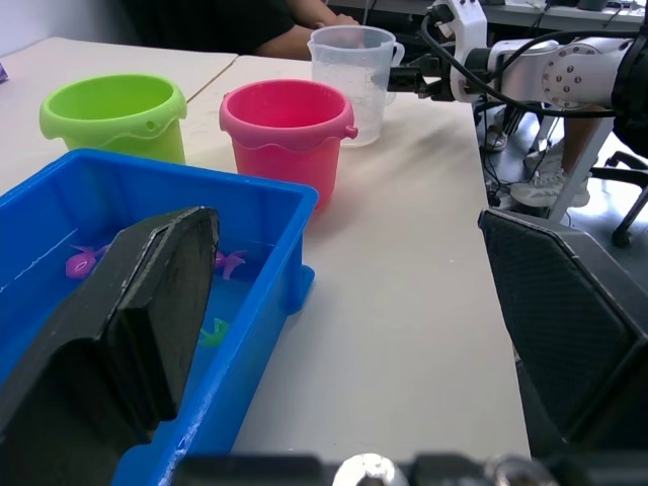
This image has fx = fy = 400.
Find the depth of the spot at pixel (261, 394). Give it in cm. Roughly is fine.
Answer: Roughly 23cm.
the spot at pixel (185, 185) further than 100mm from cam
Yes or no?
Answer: Yes.
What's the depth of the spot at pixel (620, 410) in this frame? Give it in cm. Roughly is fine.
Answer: The spot at pixel (620, 410) sits about 6cm away.
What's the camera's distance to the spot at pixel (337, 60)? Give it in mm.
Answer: Roughly 410mm from the viewpoint.
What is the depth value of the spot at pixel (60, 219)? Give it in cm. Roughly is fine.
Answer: Roughly 29cm.
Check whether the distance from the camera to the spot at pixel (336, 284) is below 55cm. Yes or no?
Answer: Yes.
